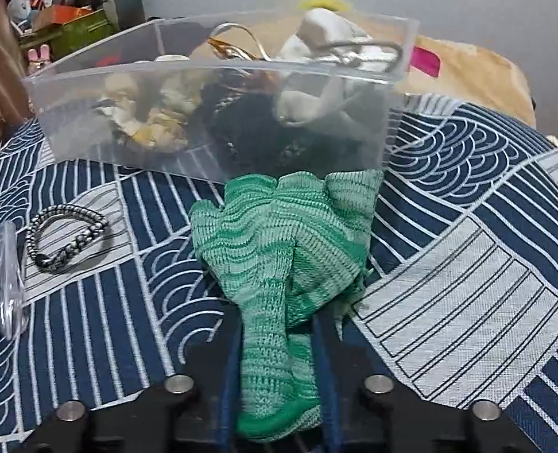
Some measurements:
viewer distance to point (x=321, y=126): 14.2 centimeters
distance from camera to point (x=291, y=0): 127.1 centimeters
point (x=86, y=289) ↔ point (x=321, y=126) distance: 13.1 centimeters
distance from point (x=32, y=210) to point (x=483, y=253): 26.9 centimeters
point (x=447, y=73) z-depth: 57.8 centimeters
further back: point (x=32, y=210) or point (x=483, y=253): Point (x=32, y=210)
distance camera to point (x=86, y=289): 15.1 centimeters
